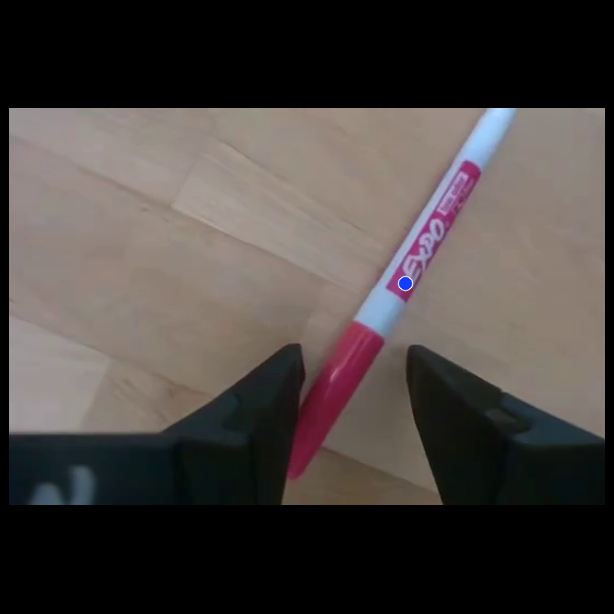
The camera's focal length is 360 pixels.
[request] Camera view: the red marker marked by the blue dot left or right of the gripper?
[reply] right
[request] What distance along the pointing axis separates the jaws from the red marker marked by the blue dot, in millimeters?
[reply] about 7 millimeters
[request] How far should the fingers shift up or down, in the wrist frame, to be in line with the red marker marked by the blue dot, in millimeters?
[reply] up 24 millimeters
